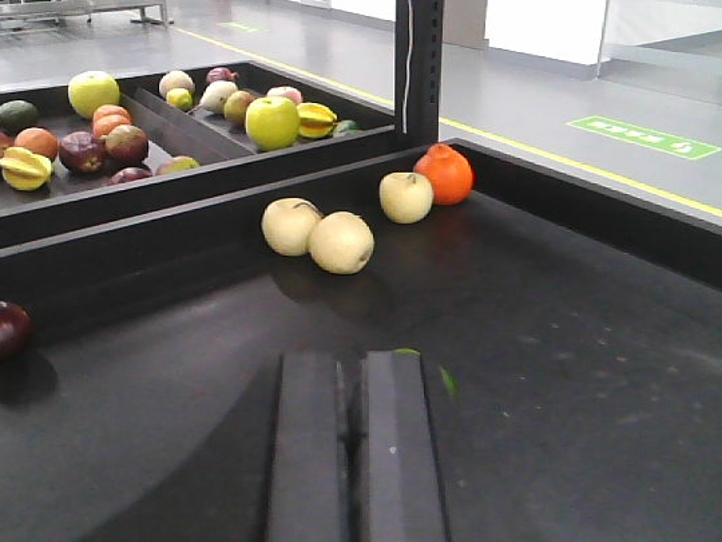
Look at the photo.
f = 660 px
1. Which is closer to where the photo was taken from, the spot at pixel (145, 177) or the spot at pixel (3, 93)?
The spot at pixel (145, 177)
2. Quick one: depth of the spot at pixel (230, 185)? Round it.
1.04 metres
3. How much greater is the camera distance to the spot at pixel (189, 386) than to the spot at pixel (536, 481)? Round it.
0.11 metres
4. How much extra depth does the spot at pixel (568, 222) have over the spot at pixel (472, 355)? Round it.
0.27 metres
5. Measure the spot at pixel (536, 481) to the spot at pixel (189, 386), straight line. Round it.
0.34 metres
